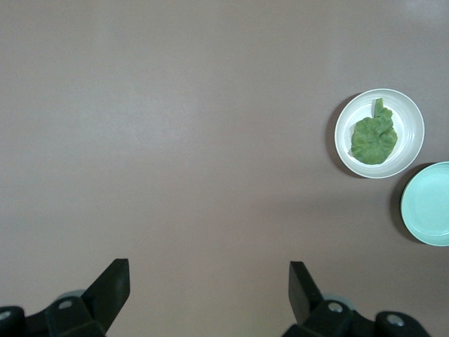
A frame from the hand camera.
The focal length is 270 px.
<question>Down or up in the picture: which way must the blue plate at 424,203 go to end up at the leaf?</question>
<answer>up</answer>
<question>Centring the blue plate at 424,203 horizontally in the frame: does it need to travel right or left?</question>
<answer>left</answer>
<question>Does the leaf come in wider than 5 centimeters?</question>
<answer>yes</answer>
